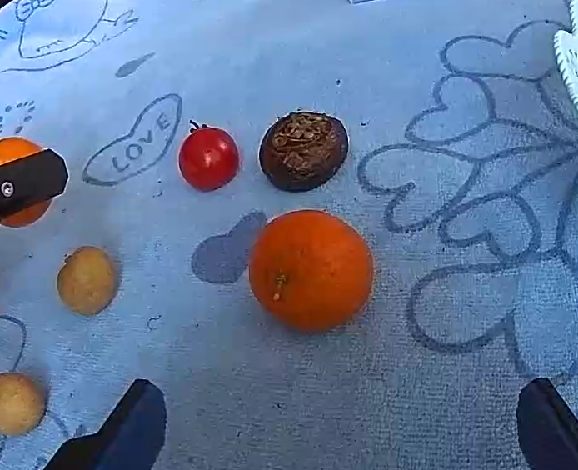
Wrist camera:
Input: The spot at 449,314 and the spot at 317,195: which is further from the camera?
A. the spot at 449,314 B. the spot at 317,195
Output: B.
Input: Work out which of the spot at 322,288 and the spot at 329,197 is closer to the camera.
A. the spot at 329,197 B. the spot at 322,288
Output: B.
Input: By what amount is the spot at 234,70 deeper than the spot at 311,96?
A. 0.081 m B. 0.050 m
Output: B.
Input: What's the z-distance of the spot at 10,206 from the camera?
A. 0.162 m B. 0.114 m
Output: A.
